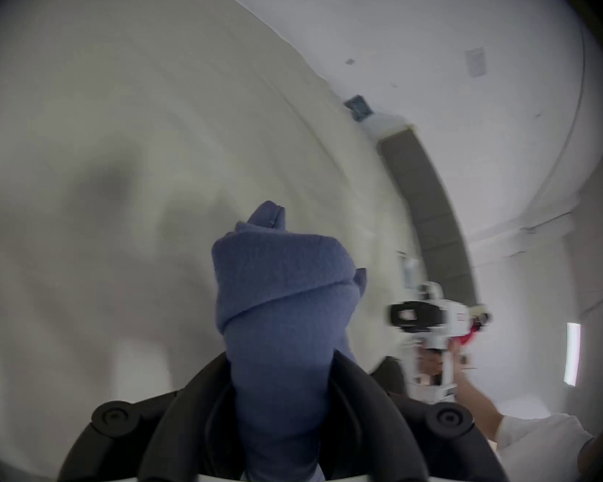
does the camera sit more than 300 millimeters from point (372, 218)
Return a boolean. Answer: True
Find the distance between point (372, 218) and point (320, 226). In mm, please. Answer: 252 millimeters
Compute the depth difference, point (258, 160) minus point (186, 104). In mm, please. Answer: 60 millimeters
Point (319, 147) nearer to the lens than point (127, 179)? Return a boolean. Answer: False
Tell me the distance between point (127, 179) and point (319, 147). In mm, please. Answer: 318 millimeters
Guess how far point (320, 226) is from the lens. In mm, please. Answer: 274 millimeters
